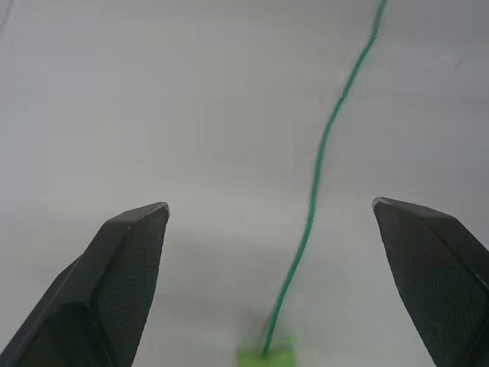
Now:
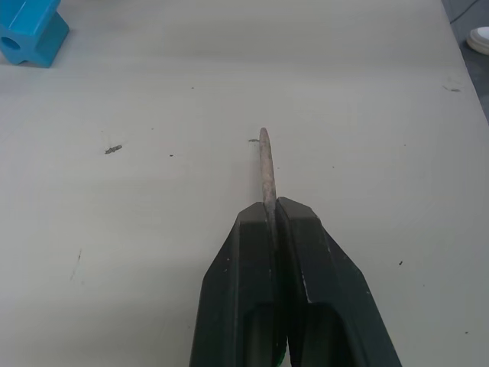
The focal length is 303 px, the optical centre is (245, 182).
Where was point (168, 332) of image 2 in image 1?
[333, 10]
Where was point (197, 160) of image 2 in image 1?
out of view
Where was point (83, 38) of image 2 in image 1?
out of view
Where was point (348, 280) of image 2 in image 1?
on the gripper
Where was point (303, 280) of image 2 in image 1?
on the gripper
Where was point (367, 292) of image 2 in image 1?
on the gripper
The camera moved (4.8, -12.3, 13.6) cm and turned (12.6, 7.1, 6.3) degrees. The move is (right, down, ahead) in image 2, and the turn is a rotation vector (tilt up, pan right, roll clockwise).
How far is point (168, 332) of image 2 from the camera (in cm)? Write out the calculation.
Match in image 1: (333, 10)
Lens distortion: small
With the camera's turn undone = (333, 10) rotated by (-12.6, -7.1, -6.3) degrees = (274, 87)
Parallax in y = 87 - 332 = -245 px
Pixels from centre = 87 - 182 = -95 px
Depth = (focal length × move down - pixels from centre × move ahead) / parallax = (303 × (-12.3) - (-95) × 13.6) / (-245) = (-3726.9 - (-1292)) / (-245) = -2434.9 / (-245) = 9.9 cm
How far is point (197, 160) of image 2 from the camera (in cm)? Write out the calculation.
Match in image 1: out of view, so can't triangulate
Depth ≈ 12.4 cm
